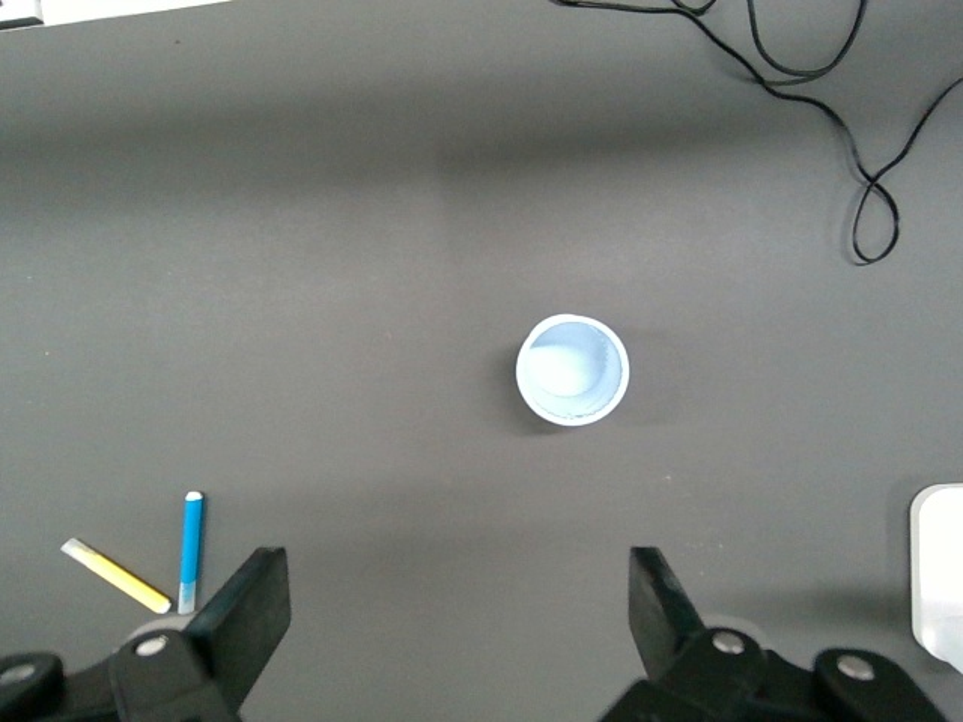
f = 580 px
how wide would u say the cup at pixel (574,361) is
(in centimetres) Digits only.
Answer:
10.2
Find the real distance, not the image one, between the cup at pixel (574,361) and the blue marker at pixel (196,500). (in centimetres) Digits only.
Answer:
42.0
